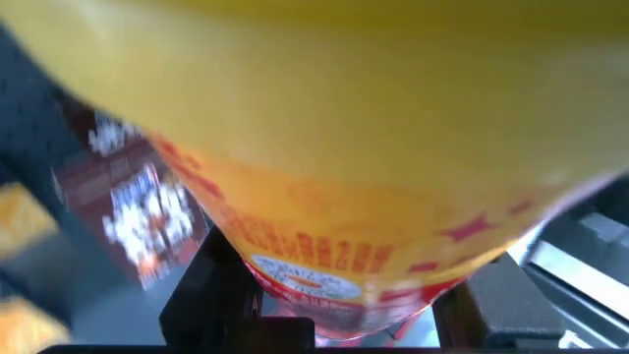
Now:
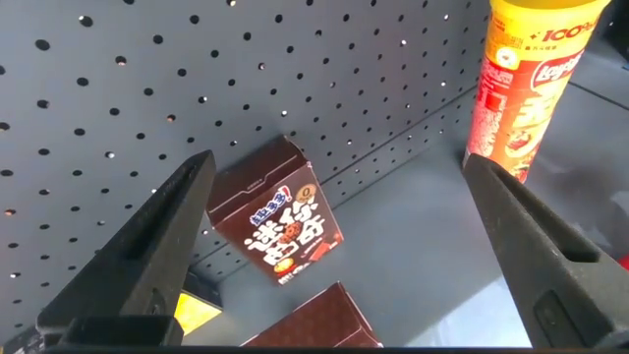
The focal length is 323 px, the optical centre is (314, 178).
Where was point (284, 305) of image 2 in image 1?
hidden
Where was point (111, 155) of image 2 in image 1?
out of view
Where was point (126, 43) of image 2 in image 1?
out of view
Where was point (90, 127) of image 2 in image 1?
out of view
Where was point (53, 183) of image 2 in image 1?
out of view
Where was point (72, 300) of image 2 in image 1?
on the gripper
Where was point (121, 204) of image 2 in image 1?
out of view
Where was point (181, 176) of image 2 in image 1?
on the gripper
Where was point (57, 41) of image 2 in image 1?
out of view
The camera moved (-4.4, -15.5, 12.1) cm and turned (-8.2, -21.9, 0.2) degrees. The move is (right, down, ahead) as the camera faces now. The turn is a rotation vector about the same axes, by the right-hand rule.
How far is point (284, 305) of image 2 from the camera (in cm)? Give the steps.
In image 1: hidden, so can't triangulate
Depth ≈ 34.4 cm
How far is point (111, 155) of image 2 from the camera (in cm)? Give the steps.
In image 1: out of view, so can't triangulate
Depth ≈ 22.6 cm
